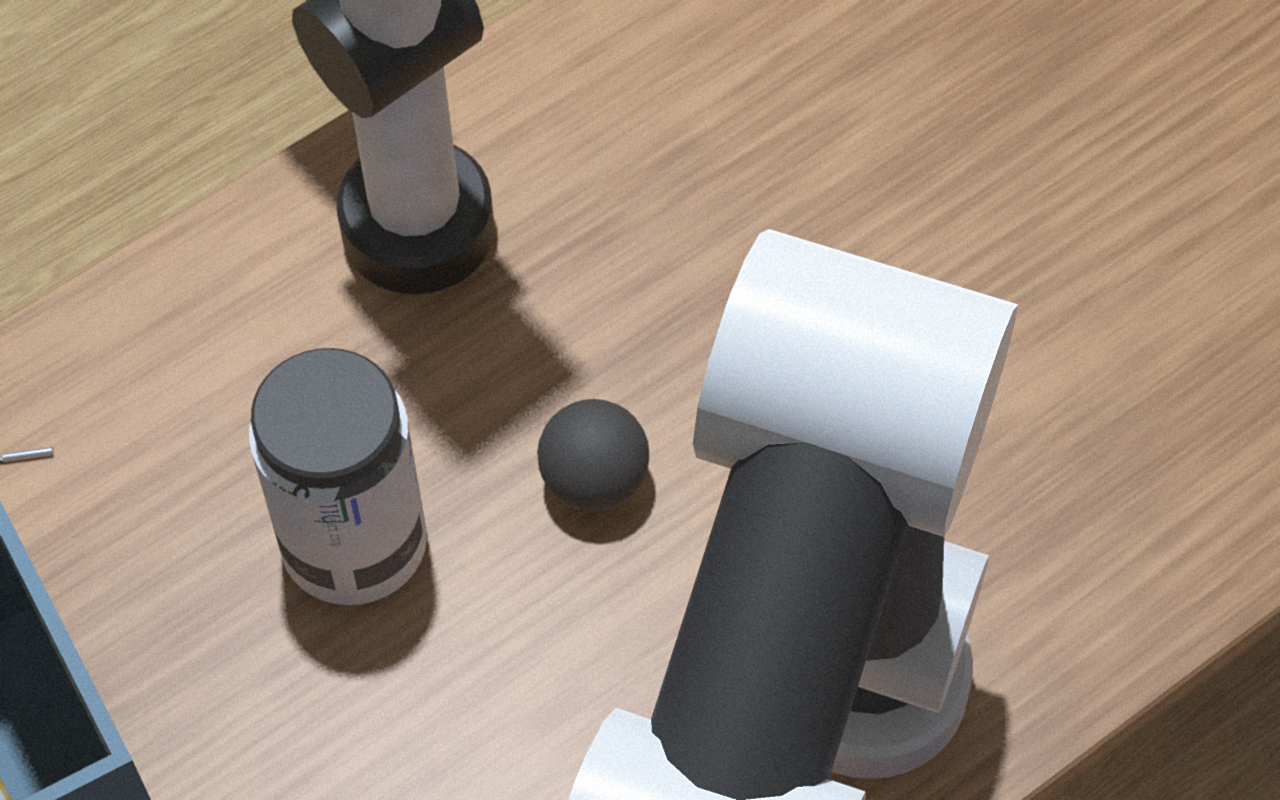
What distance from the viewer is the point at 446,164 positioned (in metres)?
1.425

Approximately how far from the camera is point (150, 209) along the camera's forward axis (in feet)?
7.739

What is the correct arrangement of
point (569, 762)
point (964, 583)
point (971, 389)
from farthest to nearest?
point (569, 762) > point (964, 583) > point (971, 389)

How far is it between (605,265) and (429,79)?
7.21 inches

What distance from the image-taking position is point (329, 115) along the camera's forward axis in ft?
7.883

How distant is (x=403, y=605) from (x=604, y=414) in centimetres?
13.9

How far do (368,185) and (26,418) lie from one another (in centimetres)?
21.6

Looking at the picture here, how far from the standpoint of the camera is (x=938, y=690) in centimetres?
126.0

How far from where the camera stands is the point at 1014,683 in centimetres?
137.7

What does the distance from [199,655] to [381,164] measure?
0.262 m

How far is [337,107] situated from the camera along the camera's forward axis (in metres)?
2.407

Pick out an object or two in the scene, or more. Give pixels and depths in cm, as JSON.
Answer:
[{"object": "ball", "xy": [593, 455], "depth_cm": 137.9}]

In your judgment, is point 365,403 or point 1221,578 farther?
point 1221,578

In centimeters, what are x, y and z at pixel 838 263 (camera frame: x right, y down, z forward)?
(6.1, -4.2, 86.3)

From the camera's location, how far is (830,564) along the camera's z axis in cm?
84.7

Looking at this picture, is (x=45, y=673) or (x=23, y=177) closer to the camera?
(x=45, y=673)

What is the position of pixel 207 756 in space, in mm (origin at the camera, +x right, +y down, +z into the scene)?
(-211, 174, 1362)

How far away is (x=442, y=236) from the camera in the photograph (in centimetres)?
146.1
